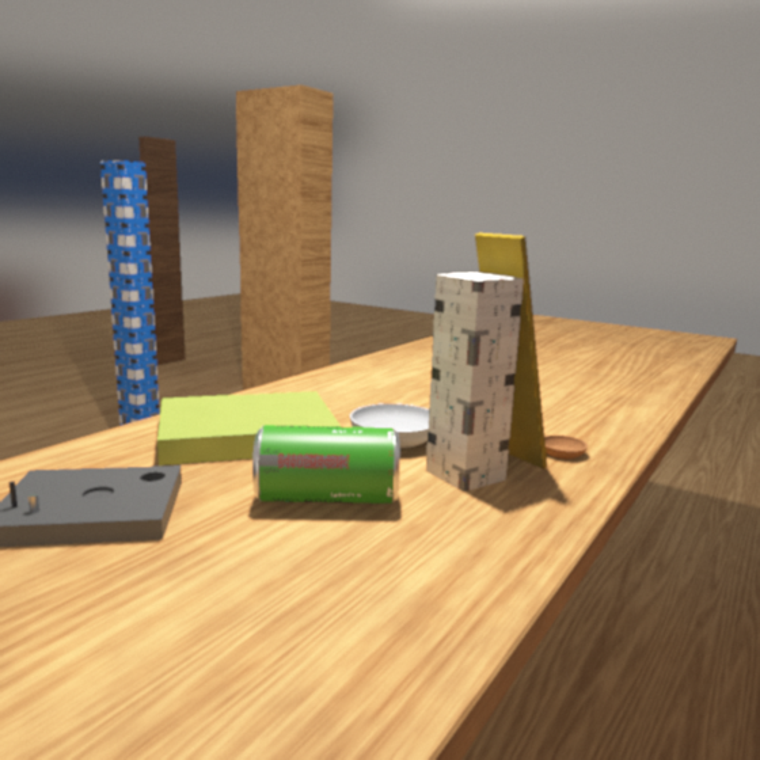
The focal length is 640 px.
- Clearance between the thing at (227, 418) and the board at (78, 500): 42 millimeters
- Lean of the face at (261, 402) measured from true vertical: 90 degrees
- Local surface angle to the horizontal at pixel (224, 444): 90 degrees
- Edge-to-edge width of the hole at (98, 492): 25 millimeters
